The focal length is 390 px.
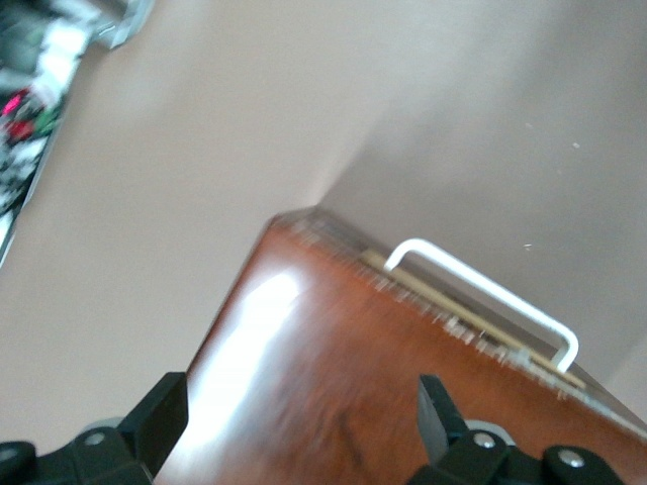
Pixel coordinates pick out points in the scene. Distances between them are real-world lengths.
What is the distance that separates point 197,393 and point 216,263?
0.234 metres

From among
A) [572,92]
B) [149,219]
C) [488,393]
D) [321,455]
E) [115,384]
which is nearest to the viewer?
[488,393]

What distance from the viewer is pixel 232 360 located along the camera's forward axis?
0.941 feet

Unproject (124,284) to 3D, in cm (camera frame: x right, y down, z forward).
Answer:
(-27.4, 5.1, 53.0)

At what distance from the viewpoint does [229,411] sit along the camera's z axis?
0.294m

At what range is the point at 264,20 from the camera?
1.480ft

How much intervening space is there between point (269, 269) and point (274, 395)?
9.5cm

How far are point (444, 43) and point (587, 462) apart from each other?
1.445 feet

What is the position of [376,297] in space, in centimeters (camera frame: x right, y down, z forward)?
(3.4, 3.4, 26.6)

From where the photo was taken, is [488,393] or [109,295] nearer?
[488,393]

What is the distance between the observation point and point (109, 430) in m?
0.109

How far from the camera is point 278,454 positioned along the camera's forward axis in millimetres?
294

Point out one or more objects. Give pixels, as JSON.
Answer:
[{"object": "handle", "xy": [486, 292]}]

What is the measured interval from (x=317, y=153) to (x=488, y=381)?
1.020 ft

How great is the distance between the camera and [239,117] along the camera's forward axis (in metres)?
0.473

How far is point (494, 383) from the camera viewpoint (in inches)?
10.39

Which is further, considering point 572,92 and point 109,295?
point 109,295

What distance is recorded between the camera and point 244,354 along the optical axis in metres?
0.285
